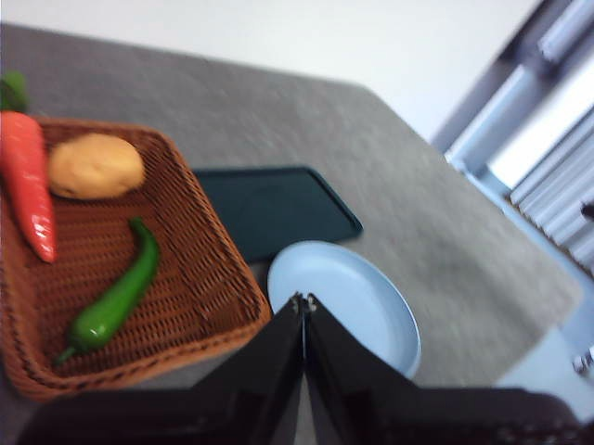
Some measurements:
Reading the photo left to right like a line of English text, do you come to the pepper at [113, 298] after or before the photo's centre?
Answer:
Before.
A scanner reads this picture one horizontal line at a time, beginning with the bottom line. Which of the pepper at [113, 298] or the potato at [96, 166] does it reach first?
Answer:
The pepper.
What sign is the carrot at [29, 184]'s horizontal offset from centre if rightward counts as positive, negative or positive?
Answer:
Negative.
